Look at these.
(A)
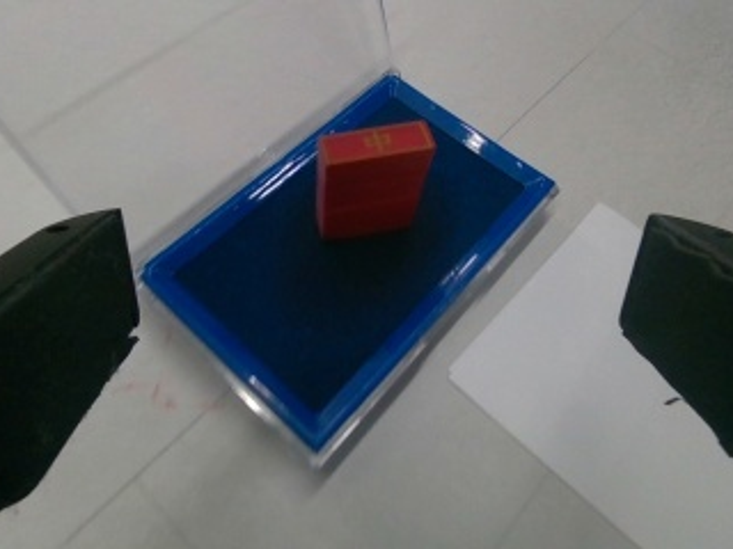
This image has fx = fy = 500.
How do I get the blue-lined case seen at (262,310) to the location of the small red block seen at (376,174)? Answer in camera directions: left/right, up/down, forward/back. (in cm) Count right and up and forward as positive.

3.7, 4.2, -0.9

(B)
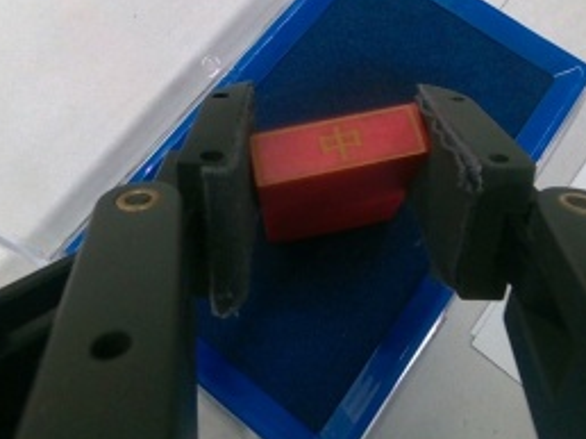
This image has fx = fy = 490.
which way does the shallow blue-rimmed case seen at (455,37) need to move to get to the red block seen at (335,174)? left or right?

left

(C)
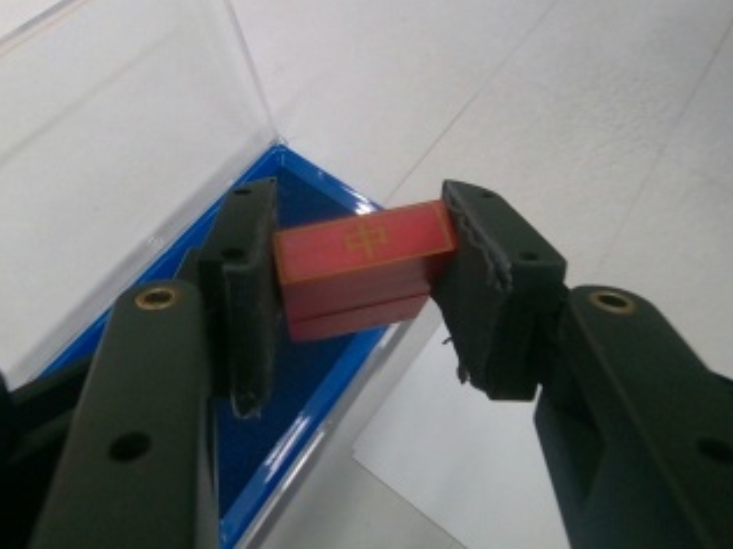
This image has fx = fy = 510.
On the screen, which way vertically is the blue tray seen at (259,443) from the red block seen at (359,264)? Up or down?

down

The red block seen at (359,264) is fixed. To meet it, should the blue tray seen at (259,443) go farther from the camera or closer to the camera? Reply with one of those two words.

closer

